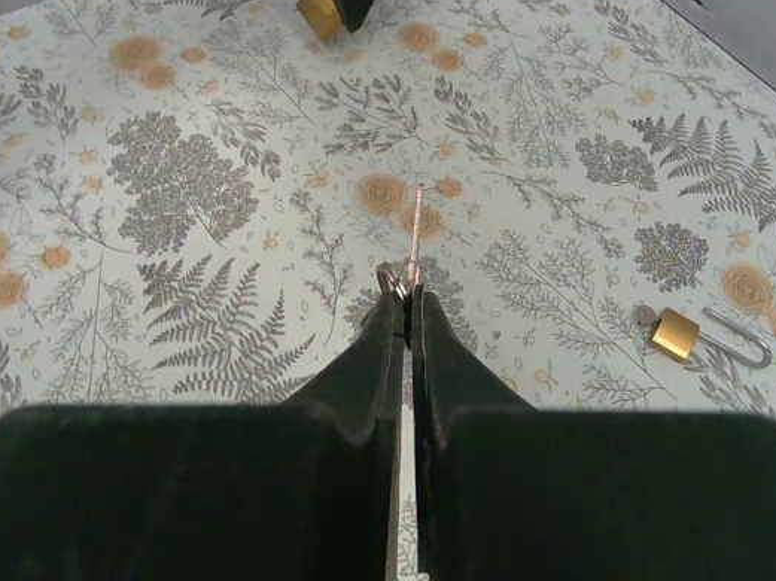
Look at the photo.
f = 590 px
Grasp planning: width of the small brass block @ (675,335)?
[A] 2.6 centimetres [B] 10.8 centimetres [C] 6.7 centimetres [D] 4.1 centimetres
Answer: [A]
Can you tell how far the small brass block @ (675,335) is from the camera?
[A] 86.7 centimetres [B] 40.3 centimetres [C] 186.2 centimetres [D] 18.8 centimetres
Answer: [B]
